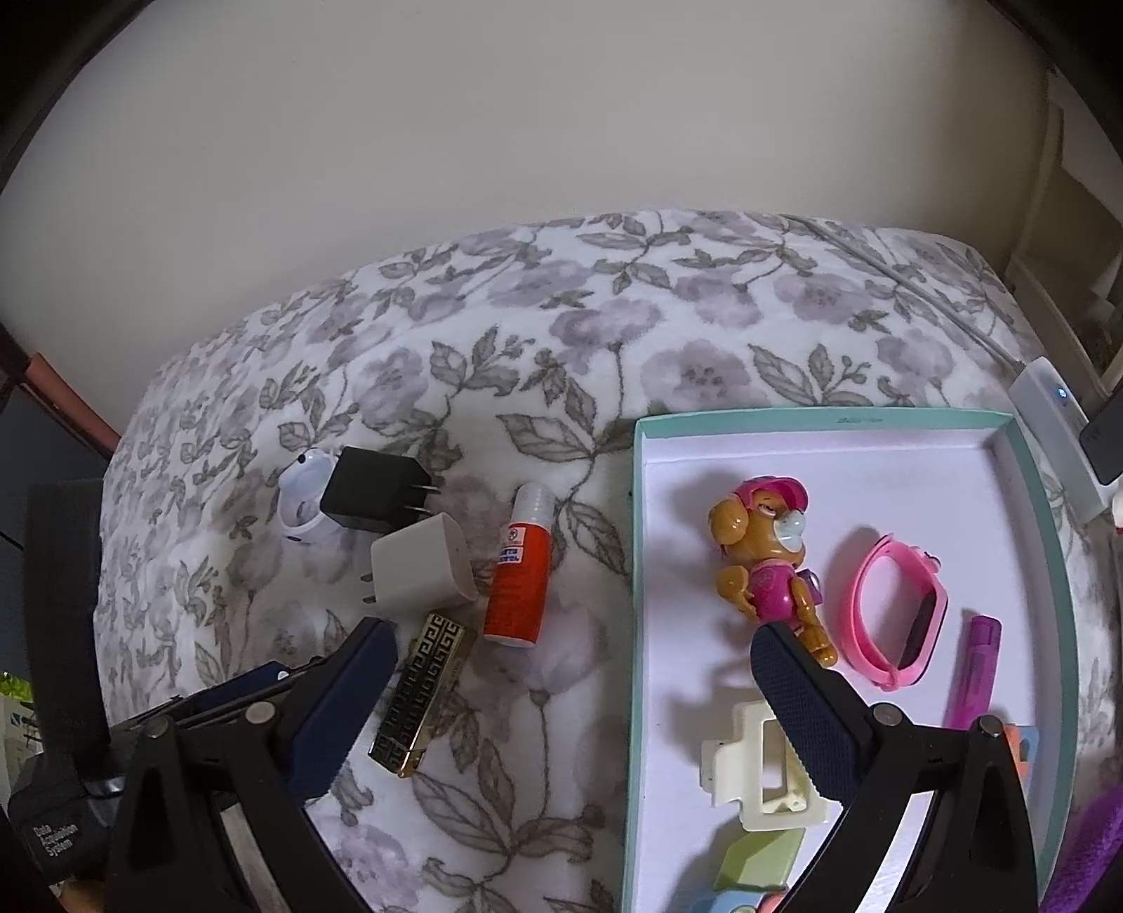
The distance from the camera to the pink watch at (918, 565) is 0.143 meters.
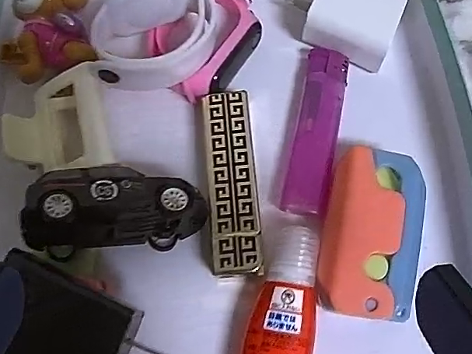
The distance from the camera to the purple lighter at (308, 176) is 0.202 meters.
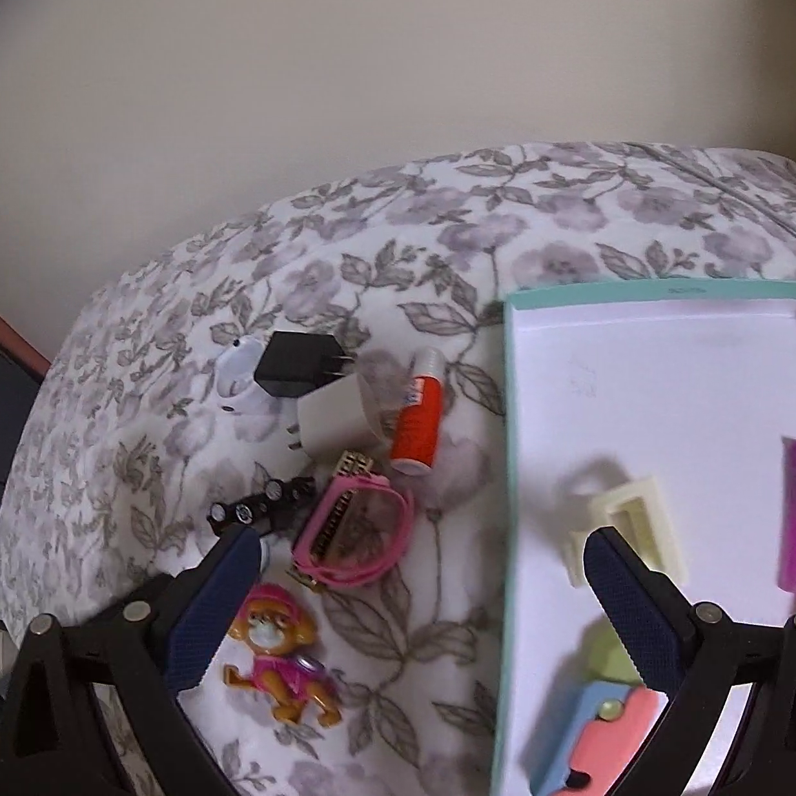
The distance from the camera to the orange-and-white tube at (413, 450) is 0.202 meters.
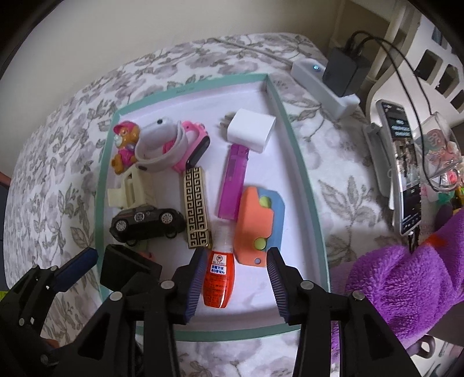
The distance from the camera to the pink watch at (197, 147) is 0.178 meters.
